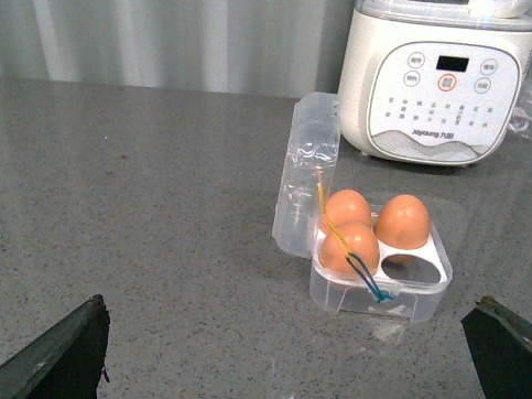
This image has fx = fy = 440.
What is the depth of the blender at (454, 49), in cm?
47.6
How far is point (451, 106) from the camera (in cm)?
48.2
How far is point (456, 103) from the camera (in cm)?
47.9
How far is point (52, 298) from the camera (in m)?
0.33
